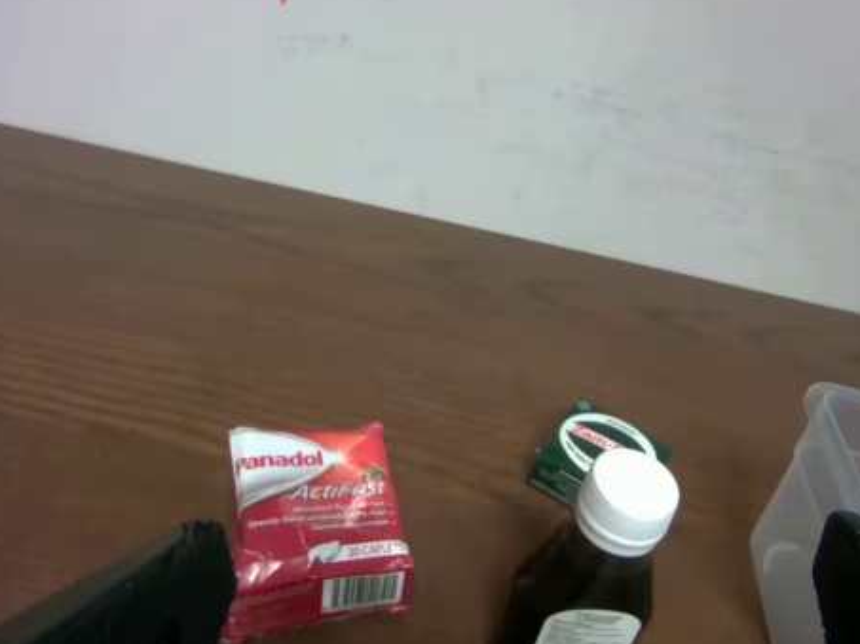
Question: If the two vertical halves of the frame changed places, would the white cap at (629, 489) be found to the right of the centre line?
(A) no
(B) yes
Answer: (A)

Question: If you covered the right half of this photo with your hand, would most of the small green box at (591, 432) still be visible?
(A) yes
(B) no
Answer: (B)

